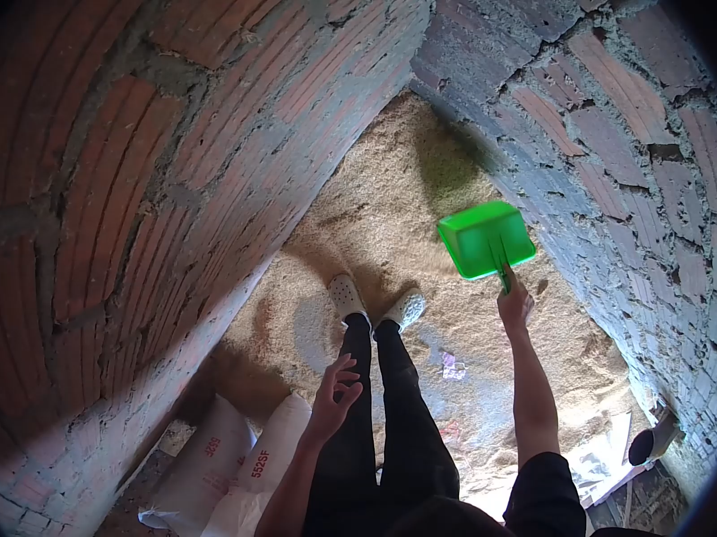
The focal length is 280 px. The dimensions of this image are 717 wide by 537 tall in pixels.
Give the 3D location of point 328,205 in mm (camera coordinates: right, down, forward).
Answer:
(-95, -201, 855)

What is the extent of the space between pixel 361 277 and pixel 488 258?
1.967 ft

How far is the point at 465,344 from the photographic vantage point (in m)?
1.230

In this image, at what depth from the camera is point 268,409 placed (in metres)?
1.371

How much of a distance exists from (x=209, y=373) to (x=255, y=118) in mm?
1583

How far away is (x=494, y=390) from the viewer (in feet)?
4.284

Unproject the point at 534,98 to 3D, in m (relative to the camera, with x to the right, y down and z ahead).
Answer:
(0.304, -0.287, 0.326)

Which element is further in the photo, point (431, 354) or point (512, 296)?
point (431, 354)

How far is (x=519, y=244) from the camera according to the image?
630mm

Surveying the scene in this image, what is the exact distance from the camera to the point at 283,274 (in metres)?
1.114

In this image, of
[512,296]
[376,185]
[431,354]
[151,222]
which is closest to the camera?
[151,222]

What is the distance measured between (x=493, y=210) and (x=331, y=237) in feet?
1.839

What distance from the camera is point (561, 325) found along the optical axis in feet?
3.782

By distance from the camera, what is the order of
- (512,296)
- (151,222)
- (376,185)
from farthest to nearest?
(376,185) > (512,296) > (151,222)

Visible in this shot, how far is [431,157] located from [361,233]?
1.173 ft

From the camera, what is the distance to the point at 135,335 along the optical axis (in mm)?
243

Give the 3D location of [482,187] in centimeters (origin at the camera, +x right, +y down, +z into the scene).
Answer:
(43.6, -28.3, 86.6)

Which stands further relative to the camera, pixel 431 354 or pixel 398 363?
pixel 431 354

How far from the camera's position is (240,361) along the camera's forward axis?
1321 millimetres

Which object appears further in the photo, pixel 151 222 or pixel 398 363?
pixel 398 363

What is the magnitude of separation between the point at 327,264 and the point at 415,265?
0.351m

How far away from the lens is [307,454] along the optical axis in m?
0.391

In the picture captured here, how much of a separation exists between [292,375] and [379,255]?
773mm
